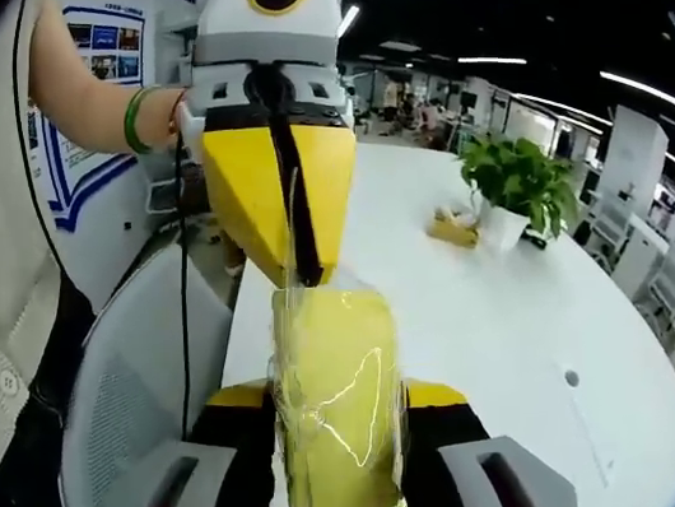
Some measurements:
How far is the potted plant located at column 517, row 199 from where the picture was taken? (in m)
It's roughly 0.546 meters from the lens.
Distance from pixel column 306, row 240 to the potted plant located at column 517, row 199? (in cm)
Roughly 67.3 centimeters in a straight line.
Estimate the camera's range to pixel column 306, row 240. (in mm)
Its depth is about 66 millimeters.
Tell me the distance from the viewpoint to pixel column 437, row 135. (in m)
Depth: 4.909 meters.
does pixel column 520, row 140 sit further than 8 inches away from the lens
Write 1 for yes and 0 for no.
1
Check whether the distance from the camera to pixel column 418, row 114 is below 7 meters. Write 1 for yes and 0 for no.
1
